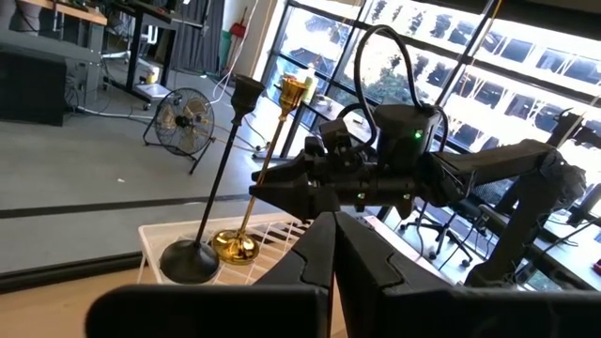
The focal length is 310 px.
<question>Find the depth of pixel (407, 239).</question>
<answer>284 cm.</answer>
<question>In terms of distance to the camera, which is greater: pixel (423, 48) or pixel (274, 35)?</question>
<answer>Pixel (274, 35).</answer>
<question>Answer this for the image: pixel (380, 109) closer to the camera than pixel (467, 109)?</question>
<answer>Yes.</answer>
<question>Report the depth value at pixel (459, 166).</question>
<answer>41 cm.</answer>
